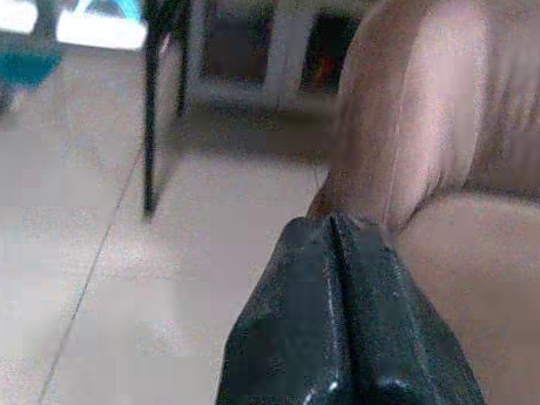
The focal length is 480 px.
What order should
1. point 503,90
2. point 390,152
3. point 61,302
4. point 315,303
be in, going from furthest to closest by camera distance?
1. point 61,302
2. point 503,90
3. point 390,152
4. point 315,303

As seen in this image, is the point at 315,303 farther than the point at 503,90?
No

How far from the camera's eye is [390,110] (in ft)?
2.036

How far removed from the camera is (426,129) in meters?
0.672

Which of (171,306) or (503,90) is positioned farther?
(171,306)

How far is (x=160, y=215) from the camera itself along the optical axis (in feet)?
4.174

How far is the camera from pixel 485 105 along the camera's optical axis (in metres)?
0.789

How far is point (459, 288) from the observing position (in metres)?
0.635

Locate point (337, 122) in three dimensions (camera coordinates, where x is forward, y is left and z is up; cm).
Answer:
(64.5, -9.2, 10.7)

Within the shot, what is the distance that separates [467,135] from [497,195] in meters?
0.153

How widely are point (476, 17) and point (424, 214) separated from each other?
1.087ft

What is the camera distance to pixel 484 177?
85.4 cm

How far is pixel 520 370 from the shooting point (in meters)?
0.550

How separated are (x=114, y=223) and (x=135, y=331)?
1.127ft

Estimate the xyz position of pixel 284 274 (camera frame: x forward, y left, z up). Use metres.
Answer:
(0.075, -0.002, -0.011)

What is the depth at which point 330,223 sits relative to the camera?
93 mm

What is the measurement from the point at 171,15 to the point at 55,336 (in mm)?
695

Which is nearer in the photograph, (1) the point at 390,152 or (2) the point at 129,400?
(1) the point at 390,152

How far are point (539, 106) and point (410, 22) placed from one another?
0.307m

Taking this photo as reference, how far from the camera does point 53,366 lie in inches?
35.44

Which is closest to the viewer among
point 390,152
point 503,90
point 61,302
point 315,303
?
point 315,303

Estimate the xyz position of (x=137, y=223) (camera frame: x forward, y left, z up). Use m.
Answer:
(1.235, 0.334, -0.054)

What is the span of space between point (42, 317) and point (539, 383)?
87.7cm
